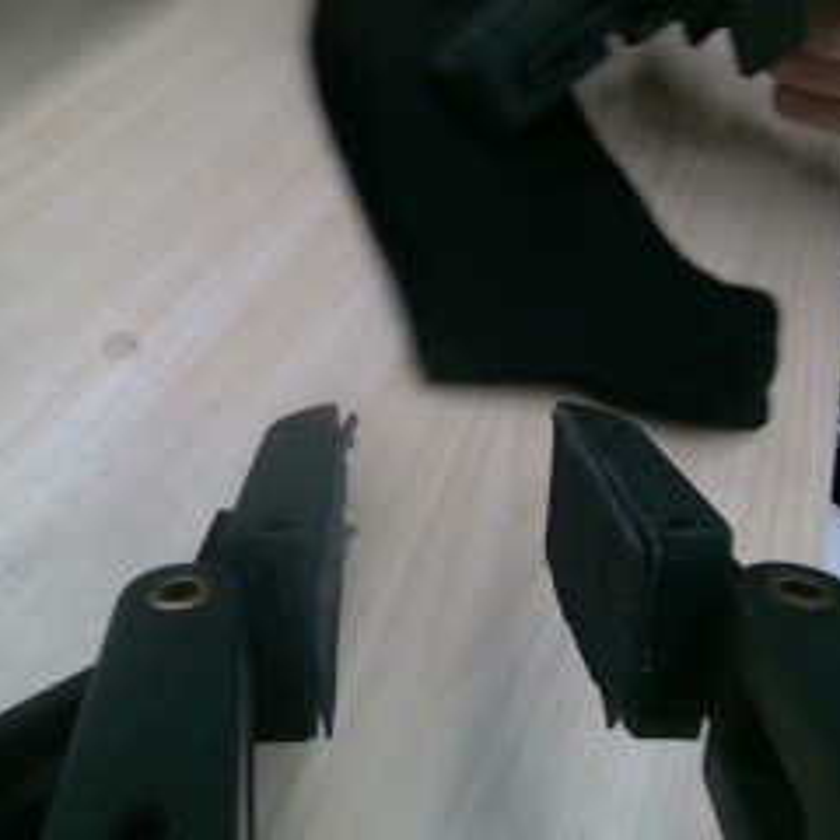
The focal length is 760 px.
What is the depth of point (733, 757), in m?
0.07
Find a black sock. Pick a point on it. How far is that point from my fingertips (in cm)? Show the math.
Where the fingertips would meet: pixel (440, 470), depth ≈ 11.4 cm
Black sock: pixel (551, 292), depth ≈ 18.2 cm
Ahead = object depth - fingertip depth = 18.2 - 11.4 = 6.8 cm
Right of the fingertips ≈ 3.2 cm
Down from the fingertips ≈ -3.8 cm
Total distance = √(ahead² + right² + down²) = √(6.8² + 3.2² + (-3.8)²) = 8.4 cm
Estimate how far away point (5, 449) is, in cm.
12.1
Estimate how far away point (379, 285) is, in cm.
16.7
